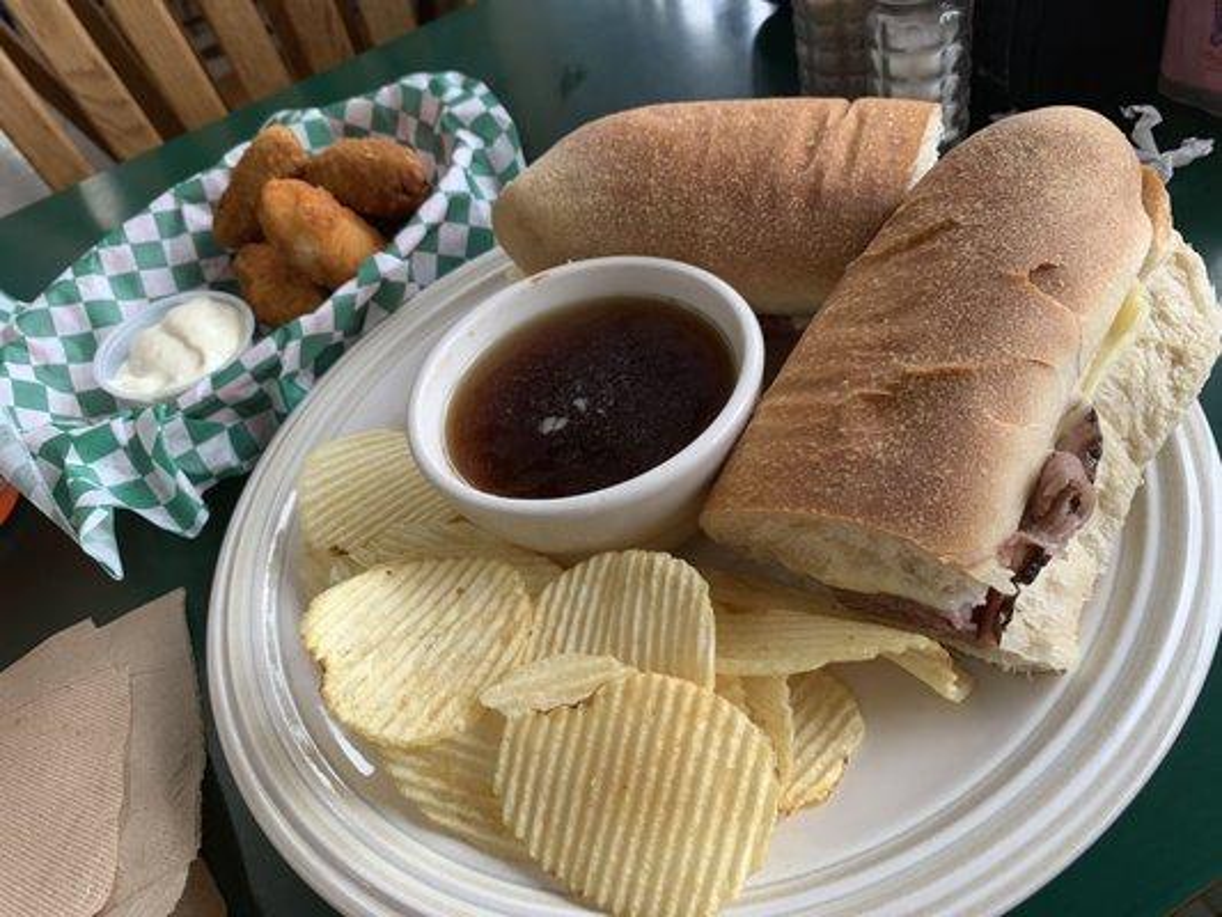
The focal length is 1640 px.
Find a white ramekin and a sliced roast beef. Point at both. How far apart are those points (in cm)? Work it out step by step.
White ramekin: at (638, 496), depth ≈ 40.4 cm
Sliced roast beef: at (1023, 546), depth ≈ 38.2 cm
Difference in the image plane ≈ 9.0 cm
Depth difference = 40.4 - 38.2 = 2.2 cm
Straight-line distance = sqrt(difference in the image plane^2 + depth difference^2) = sqrt(9.0^2 + 2.2^2) = 9.3 cm
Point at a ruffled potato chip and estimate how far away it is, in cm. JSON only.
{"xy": [418, 645], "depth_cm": 40.6}
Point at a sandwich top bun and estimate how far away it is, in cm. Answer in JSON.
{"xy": [945, 365], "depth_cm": 38.6}
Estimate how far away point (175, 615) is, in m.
0.472
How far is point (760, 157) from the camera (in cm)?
46.4
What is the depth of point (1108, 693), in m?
0.371
